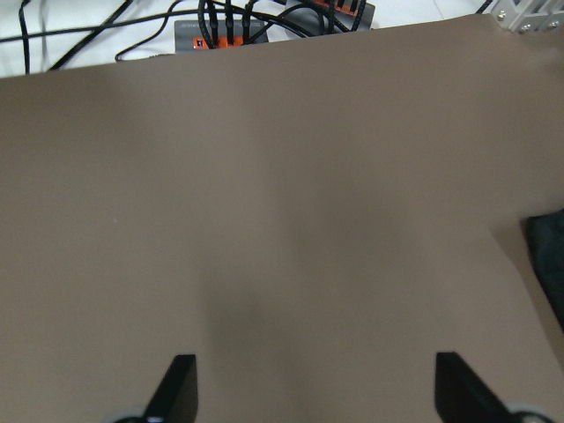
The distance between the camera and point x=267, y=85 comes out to 13.1 inches.
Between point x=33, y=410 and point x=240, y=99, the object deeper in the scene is point x=240, y=99.
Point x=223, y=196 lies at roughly 11.5 inches from the camera.
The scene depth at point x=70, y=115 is 11.9 inches.
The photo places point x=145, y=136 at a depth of 11.9 inches.
